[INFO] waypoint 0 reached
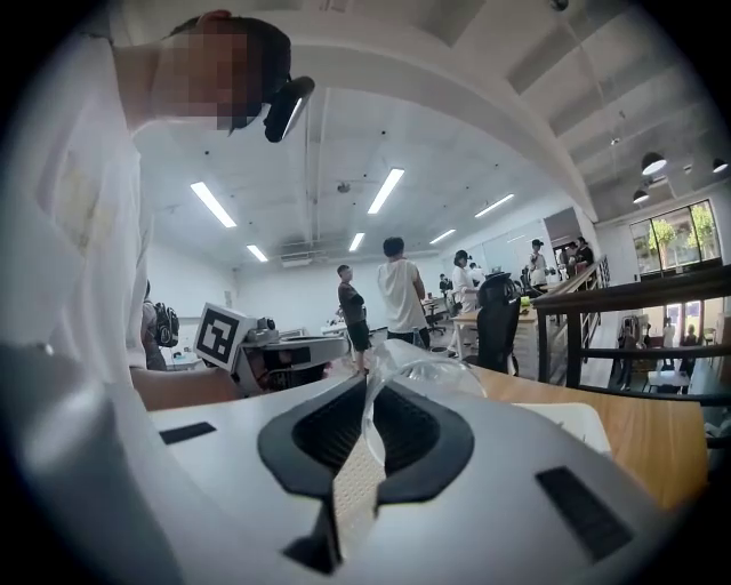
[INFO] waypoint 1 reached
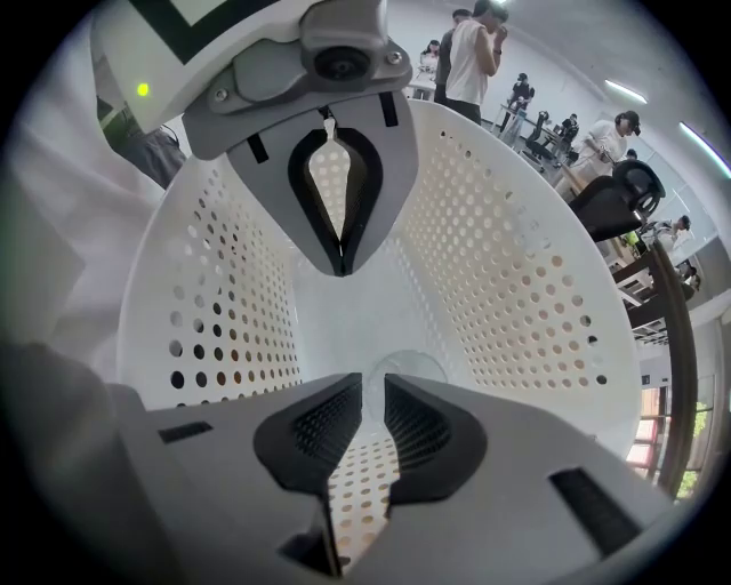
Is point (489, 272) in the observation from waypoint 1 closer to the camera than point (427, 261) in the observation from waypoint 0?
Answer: Yes
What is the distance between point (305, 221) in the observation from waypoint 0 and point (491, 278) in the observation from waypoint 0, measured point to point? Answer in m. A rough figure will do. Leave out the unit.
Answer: 4.1
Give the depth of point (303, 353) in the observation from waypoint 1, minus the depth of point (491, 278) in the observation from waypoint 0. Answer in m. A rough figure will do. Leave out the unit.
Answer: -0.6
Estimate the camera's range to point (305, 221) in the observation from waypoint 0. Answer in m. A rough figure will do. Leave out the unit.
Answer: 3.9
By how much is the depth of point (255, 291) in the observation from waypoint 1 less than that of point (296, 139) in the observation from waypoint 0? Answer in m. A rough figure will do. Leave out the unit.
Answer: 1.6
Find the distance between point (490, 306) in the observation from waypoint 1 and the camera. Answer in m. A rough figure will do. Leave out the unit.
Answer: 0.2
